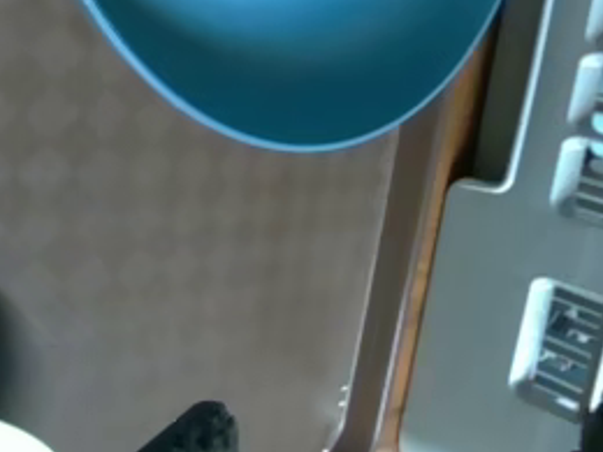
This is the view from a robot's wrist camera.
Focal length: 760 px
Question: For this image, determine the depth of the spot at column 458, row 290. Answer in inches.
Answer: 15

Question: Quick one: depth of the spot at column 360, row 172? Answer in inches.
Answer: 13

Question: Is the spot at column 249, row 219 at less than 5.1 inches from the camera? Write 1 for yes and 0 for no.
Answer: 0

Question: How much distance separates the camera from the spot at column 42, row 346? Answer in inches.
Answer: 10

